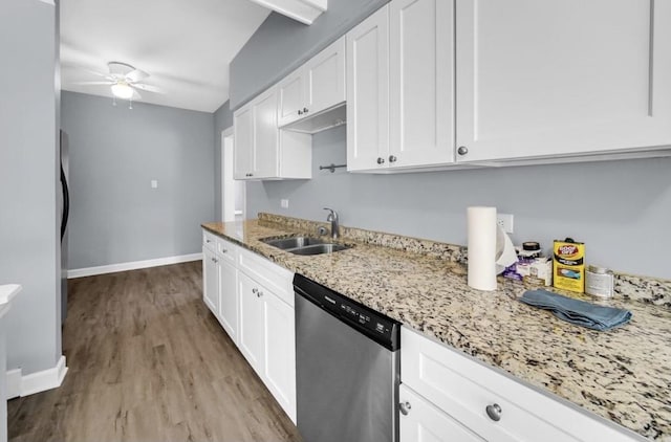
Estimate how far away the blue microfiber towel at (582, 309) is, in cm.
79.6
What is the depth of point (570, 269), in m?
1.00
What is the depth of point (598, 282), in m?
0.95
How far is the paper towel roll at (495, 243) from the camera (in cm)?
101.3
